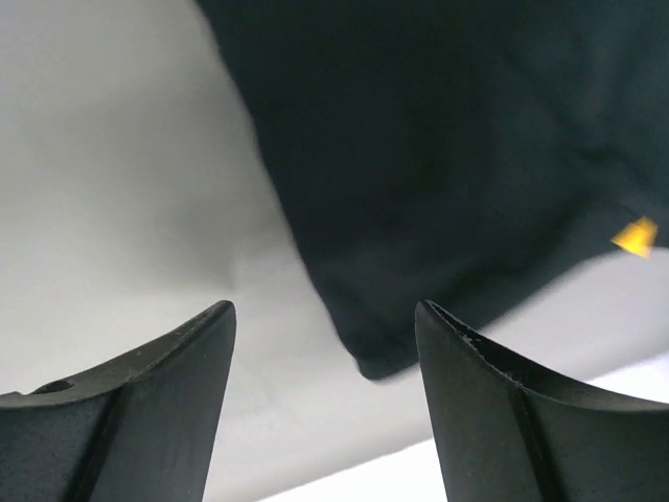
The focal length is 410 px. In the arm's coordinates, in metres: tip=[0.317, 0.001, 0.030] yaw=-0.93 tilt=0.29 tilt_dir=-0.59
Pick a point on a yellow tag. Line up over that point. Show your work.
Yellow tag: at (635, 240)
Spot straight below the gripper: (315, 282)
Gap right in the image ~ 0.121 m
Gap up in the image ~ 0.015 m
Image right, in the arm's axes = (cos(yaw), sin(yaw)) = (cos(-0.93), sin(-0.93)) = (0.598, -0.802)
Image up, in the arm's axes = (-sin(yaw), cos(yaw)) = (0.802, 0.598)
Move = gap right * image right + gap up * image up = 0.121 * (0.598, -0.802) + 0.015 * (0.802, 0.598) = (0.084, -0.088) m
New position = tip + move = (0.317, 0.001) + (0.084, -0.088) = (0.401, -0.087) m
Distance to move = sqrt(0.084**2 + (-0.088)**2) = 0.122 m
Lined up already (within 0.02 m)? 0.122 >= 0.02, so no
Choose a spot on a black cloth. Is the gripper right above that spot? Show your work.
Black cloth: at (461, 149)
Spot straight below the gripper: (315, 282)
Gap right in the image ~ 0.047 m
Gap up in the image ~ 0.052 m
Image right, in the arm's axes = (cos(yaw), sin(yaw)) = (cos(-0.93), sin(-0.93)) = (0.598, -0.802)
Image up, in the arm's axes = (-sin(yaw), cos(yaw)) = (0.802, 0.598)
Move = gap right * image right + gap up * image up = 0.047 * (0.598, -0.802) + 0.052 * (0.802, 0.598) = (0.070, -0.007) m
New position = tip + move = (0.317, 0.001) + (0.070, -0.007) = (0.387, -0.006) m
Distance to move = sqrt(0.070**2 + (-0.007)**2) = 0.070 m
Lined up (within 0.02 m)? 0.070 >= 0.02, so no
